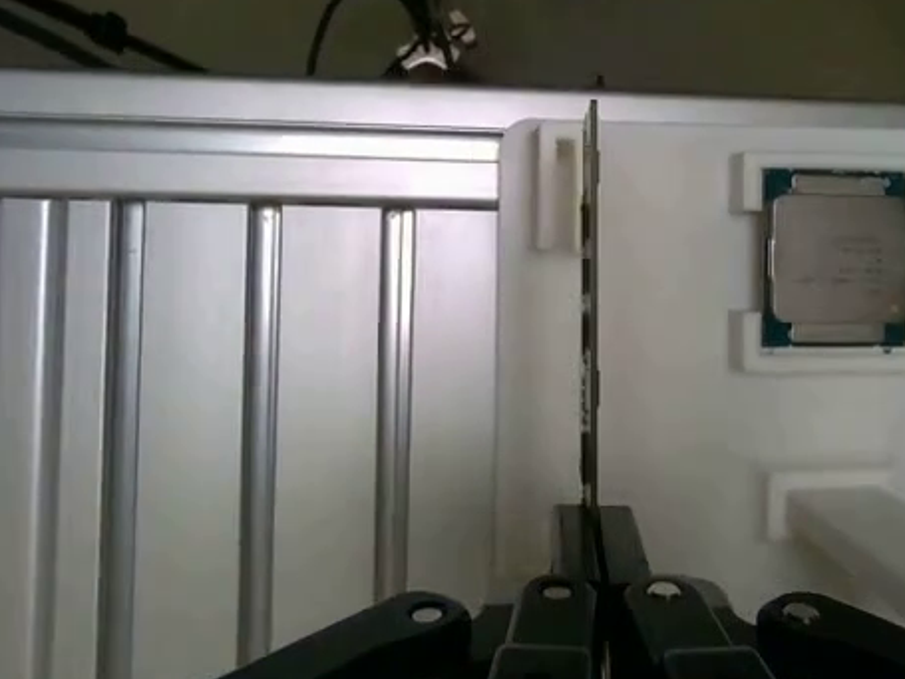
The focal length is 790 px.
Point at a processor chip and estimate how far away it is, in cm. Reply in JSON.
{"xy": [840, 265], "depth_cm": 22.6}
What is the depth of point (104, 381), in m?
0.228
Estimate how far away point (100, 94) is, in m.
0.230
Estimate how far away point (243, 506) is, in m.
0.231
